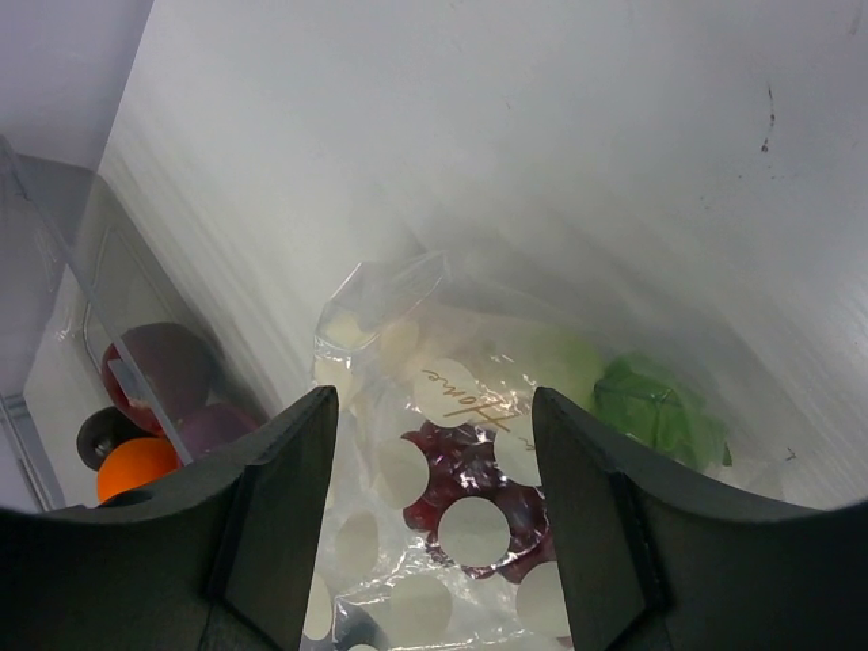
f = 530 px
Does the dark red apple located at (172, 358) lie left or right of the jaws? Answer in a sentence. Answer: The dark red apple located at (172, 358) is positioned to the gripper's left.
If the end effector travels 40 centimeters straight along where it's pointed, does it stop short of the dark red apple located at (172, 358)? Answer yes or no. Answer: No
